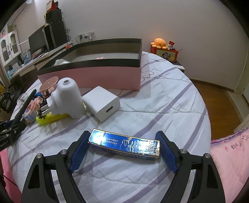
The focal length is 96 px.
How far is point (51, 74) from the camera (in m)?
0.170
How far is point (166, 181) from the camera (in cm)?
6.9
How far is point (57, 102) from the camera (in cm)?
10.6
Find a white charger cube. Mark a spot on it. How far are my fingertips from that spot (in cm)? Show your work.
Where the fingertips would meet: pixel (123, 133), depth: about 12.9 cm
White charger cube: pixel (101, 102), depth: about 12.5 cm
Forward = object depth - fingertip depth = 12.5 - 12.9 = -0.4 cm
Right of the fingertips: about -2.9 cm
Down from the fingertips: about -4.2 cm
Total distance = sqrt(forward^2 + right^2 + down^2) = sqrt((-0.4)^2 + (-2.9)^2 + (-4.2)^2) = 5.1 cm
